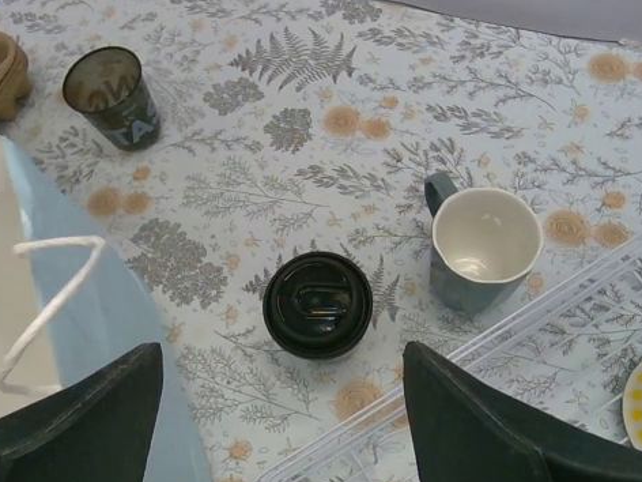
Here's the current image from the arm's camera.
Input: Which half of the photo, left or right, would you crop off to keep the grey handled mug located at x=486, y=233?
Output: left
Input: If a laser pointer held at the grey handled mug put its dot on the black lid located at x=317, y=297, in which direction across the image was it shining, left or right?
Output: left
